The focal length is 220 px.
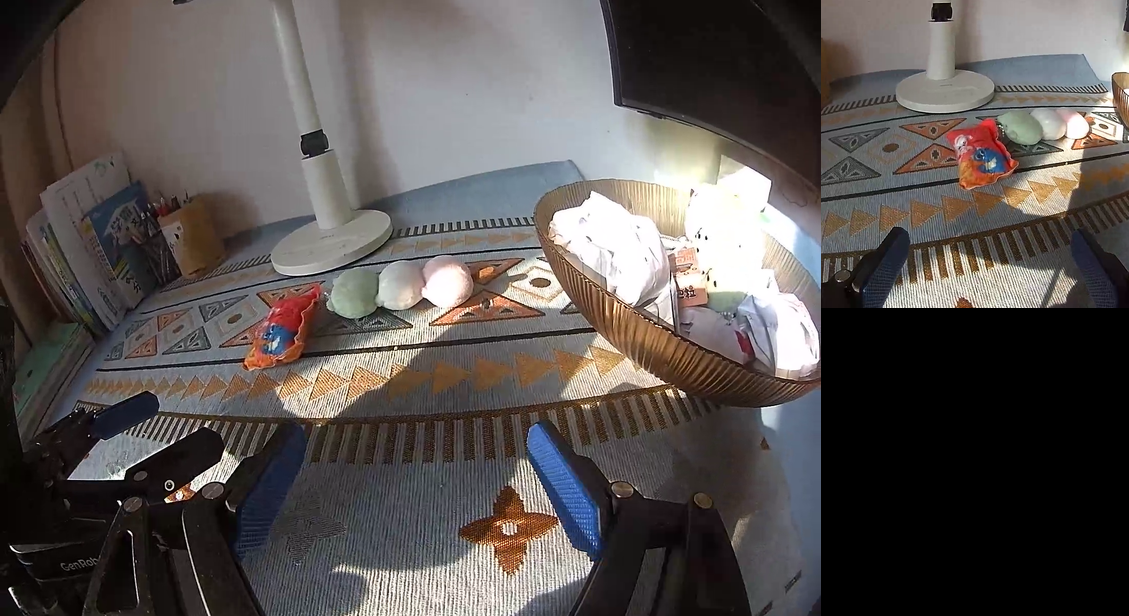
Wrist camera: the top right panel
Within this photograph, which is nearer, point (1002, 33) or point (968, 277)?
point (968, 277)

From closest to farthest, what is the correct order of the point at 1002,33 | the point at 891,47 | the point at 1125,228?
the point at 1125,228 < the point at 891,47 < the point at 1002,33

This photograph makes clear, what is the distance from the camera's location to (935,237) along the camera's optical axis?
15.3cm

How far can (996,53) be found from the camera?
1.391ft

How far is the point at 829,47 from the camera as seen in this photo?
0.325m

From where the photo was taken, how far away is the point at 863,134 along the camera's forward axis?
252 millimetres

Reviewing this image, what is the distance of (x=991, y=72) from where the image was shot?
41.8cm

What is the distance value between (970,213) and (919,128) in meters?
0.137

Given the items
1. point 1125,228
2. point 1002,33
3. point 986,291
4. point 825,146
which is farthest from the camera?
point 1002,33

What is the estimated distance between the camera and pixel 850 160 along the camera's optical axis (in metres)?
0.215

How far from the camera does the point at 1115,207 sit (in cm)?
17.7

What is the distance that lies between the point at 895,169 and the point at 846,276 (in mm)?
145

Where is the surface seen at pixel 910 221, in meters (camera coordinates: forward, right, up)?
(0.162, -0.050, -0.051)

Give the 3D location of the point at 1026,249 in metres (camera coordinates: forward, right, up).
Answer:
(0.146, 0.036, -0.068)

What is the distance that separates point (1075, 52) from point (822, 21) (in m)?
0.541

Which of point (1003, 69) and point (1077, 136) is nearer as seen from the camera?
point (1077, 136)

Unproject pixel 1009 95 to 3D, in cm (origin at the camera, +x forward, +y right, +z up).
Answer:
(35.4, 5.5, 9.6)

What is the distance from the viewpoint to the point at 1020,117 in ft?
0.787

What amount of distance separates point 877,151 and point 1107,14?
0.563 meters

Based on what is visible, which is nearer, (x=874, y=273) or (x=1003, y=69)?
(x=874, y=273)

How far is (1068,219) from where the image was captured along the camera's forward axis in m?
0.168

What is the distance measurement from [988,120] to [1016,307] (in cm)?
18.4

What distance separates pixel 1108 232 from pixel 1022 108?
0.215 m
